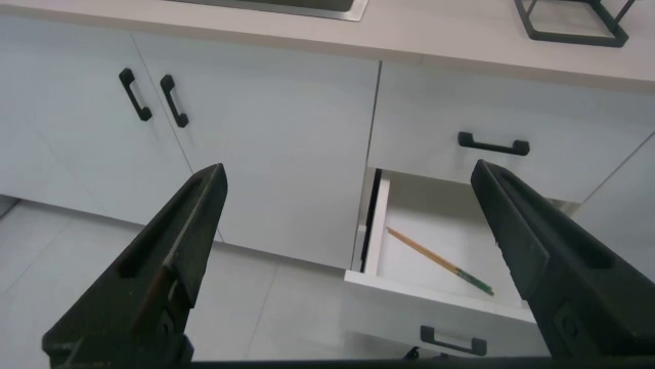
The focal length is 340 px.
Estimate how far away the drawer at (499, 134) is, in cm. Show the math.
Actual size ≈ 36.8 cm
Endpoints: (374, 118), (631, 151)
Apparent size = √((631 − 374)² + (151 − 118)²) = 259 px
Distance = focal length × actual size ÷ apparent size = 340 × 36.8 ÷ 259 = 48.3 cm
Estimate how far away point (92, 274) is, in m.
1.054
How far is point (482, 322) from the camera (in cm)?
48.2
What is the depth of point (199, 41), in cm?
49.0
